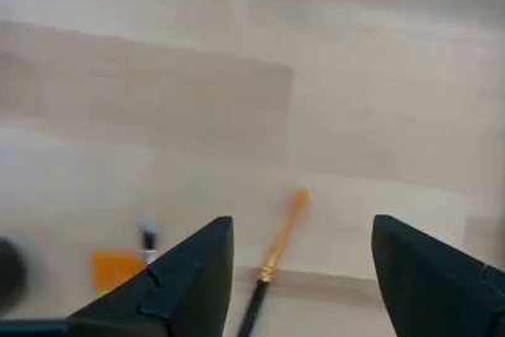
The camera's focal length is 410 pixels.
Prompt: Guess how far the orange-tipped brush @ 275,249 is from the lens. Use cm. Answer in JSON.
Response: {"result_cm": 17.9}

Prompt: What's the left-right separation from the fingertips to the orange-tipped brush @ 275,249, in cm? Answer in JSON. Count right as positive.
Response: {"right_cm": -1.0}

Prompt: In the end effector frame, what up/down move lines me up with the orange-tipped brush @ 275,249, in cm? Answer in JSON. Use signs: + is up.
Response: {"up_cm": -4.1}

